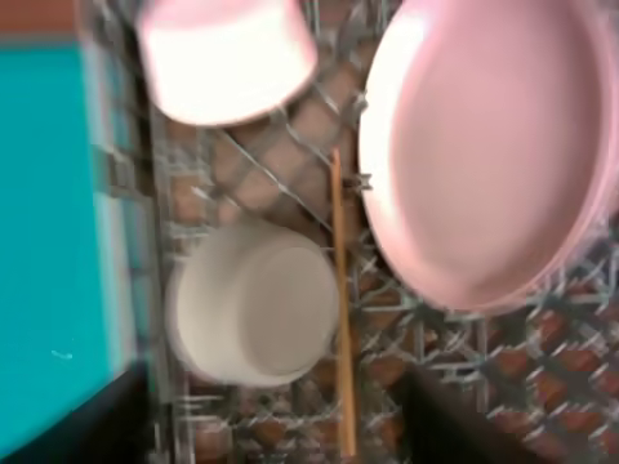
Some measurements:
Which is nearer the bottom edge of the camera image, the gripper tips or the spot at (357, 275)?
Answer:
The gripper tips are nearer the bottom of the camera image than the spot at (357, 275).
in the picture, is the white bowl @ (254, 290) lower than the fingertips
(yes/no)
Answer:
No.
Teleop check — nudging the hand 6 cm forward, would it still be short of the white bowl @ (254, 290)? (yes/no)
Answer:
Yes.
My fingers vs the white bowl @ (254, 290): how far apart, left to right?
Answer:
13 mm to the left, approximately.
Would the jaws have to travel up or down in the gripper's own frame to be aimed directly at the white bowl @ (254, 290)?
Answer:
Move the gripper down.
